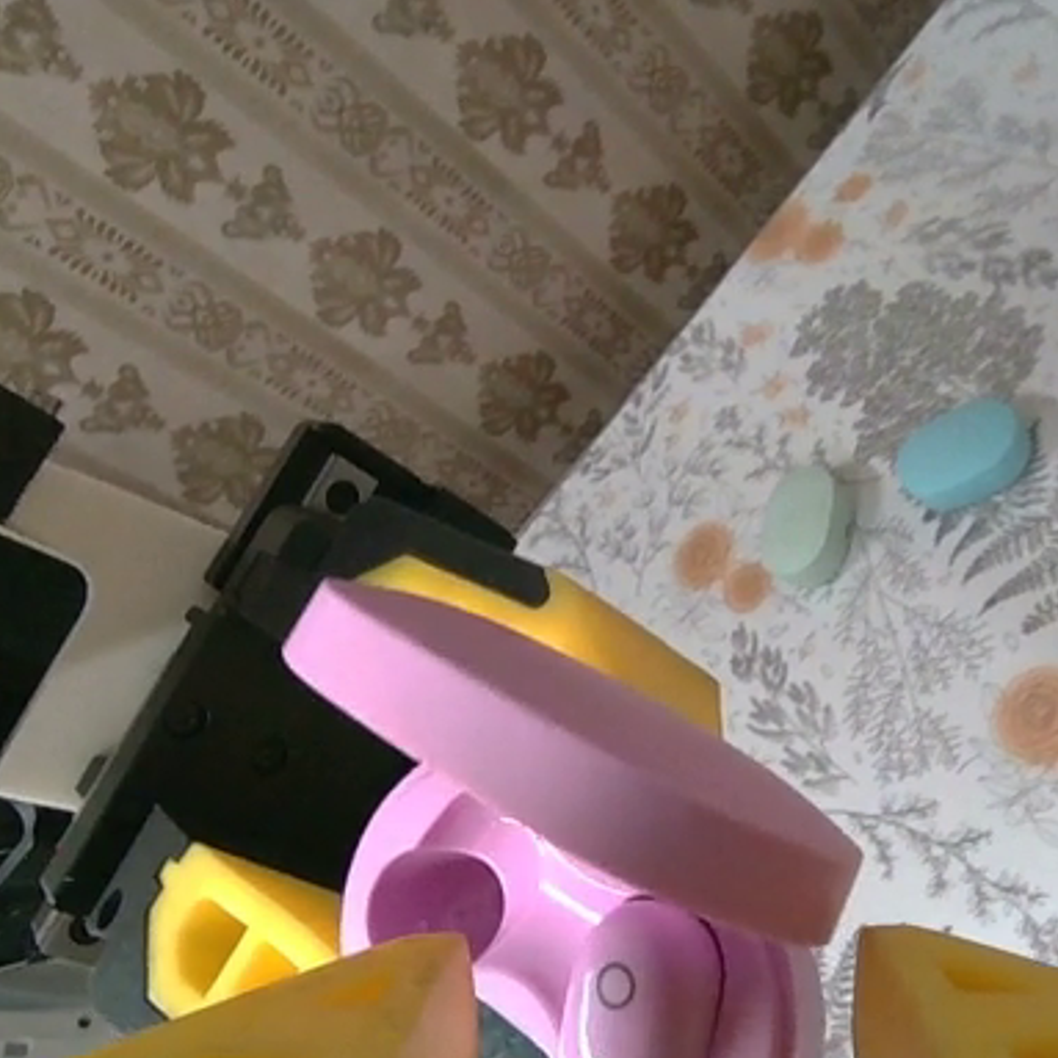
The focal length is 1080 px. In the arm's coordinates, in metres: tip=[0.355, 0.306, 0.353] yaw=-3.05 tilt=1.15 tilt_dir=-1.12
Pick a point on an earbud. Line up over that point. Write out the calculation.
Earbud: pixel (647, 982)
Spot straight below the gripper: (747, 1003)
Error right in the image ≈ -0.006 m
Error up in the image ≈ 0.002 m
Image right, in the arm's axes = (cos(yaw), sin(yaw)) = (cos(-3.05), sin(-3.05)) = (-0.996, -0.091)
Image up, in the arm's axes = (-sin(yaw), cos(yaw)) = (0.091, -0.996)
Move = error right * image right + error up * image up = -0.006 * (-0.996, -0.091) + 0.002 * (0.091, -0.996) = (0.006, -0.001) m
New position = tip + move = (0.355, 0.306) + (0.006, -0.001) = (0.361, 0.305) m
Length of the move = sqrt(0.006^2 + (-0.001)^2) = 0.006 m
Lined up already (within 0.02 m)? 0.006 < 0.02, so yes
